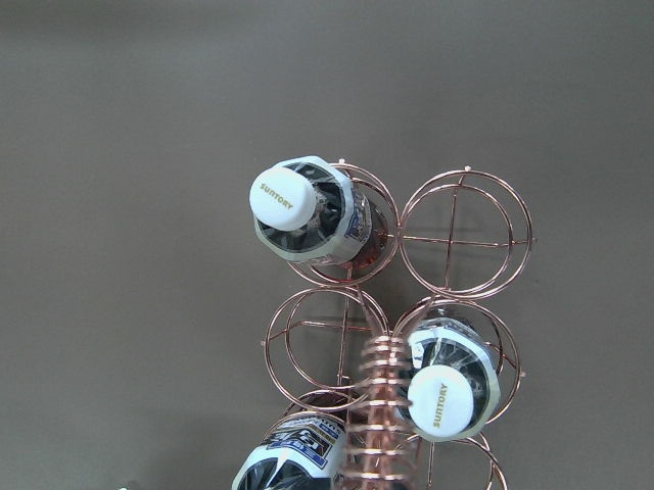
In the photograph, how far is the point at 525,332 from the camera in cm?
43.1

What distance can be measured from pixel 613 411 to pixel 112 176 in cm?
51.4

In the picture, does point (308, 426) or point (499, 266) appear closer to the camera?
point (308, 426)

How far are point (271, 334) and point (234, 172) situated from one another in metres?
0.158

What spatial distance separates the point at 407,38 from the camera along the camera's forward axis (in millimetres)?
437

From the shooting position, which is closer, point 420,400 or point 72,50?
point 420,400

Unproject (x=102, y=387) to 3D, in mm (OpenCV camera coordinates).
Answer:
(-219, 136, 463)

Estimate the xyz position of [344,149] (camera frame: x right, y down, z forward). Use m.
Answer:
(0.016, -0.092, 0.443)

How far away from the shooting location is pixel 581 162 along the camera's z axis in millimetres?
425

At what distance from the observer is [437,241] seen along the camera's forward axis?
0.435 meters

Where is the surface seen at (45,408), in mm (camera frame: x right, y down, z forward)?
(-279, 159, 468)

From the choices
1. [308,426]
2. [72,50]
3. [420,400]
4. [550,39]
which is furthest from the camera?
[72,50]

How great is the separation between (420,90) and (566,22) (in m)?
0.142

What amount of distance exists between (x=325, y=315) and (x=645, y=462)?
31.6 centimetres

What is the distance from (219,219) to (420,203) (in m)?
0.190

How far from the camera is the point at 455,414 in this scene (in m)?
0.252

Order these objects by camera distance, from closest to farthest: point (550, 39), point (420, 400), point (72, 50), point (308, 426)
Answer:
point (420, 400), point (308, 426), point (550, 39), point (72, 50)

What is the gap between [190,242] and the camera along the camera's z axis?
1.492ft

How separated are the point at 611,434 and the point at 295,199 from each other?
0.371 m

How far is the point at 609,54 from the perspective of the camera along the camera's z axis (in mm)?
422

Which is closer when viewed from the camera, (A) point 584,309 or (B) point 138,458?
(A) point 584,309

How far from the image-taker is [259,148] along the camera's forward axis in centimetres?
44.9

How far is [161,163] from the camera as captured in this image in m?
0.456
